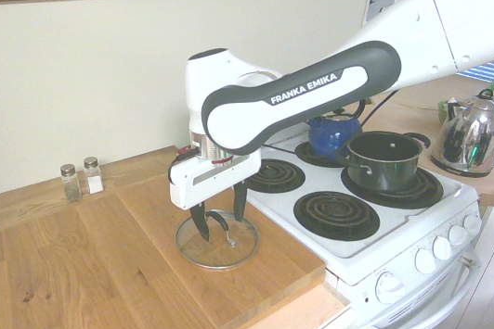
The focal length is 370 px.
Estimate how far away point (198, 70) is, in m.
0.582
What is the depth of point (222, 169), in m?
0.675
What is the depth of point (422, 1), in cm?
41.5
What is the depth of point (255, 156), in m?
0.718
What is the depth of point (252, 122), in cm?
47.9
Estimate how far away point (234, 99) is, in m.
0.482
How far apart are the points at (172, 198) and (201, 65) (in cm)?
23.4
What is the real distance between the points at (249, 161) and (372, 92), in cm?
32.0
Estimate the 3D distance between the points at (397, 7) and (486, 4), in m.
0.083
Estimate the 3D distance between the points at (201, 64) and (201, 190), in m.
0.219
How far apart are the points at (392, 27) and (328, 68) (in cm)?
8.3
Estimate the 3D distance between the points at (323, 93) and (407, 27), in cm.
11.3
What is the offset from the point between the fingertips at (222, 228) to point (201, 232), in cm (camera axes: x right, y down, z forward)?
-4.1, -0.1, -3.4
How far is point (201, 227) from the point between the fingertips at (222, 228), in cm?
6.1
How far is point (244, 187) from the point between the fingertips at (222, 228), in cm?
9.3
